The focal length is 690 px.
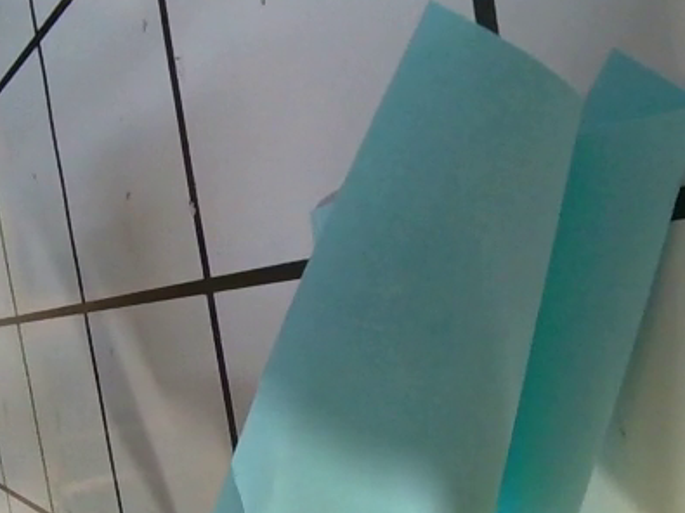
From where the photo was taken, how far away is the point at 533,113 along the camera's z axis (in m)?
0.086

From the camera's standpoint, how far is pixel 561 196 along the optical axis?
0.086 meters

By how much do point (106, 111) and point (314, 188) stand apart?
0.355ft

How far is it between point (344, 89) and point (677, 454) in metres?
0.085

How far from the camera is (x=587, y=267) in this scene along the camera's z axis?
9.0 cm

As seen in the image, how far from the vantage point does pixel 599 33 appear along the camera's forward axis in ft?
0.298

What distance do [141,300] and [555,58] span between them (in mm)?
157

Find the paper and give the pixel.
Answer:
[422, 328]

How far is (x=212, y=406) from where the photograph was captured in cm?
18.8

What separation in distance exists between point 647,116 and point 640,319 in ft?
0.086

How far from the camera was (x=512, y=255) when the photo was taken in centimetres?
8.6

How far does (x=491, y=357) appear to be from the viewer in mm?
87

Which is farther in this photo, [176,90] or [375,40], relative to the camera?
[176,90]

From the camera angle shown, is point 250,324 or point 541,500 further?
point 250,324

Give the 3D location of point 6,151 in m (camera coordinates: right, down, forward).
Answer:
(-0.149, -0.046, 0.314)

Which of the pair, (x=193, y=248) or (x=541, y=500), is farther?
(x=193, y=248)

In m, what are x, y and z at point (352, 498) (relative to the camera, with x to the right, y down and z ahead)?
(0.001, 0.033, 0.091)

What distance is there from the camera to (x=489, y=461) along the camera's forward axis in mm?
88
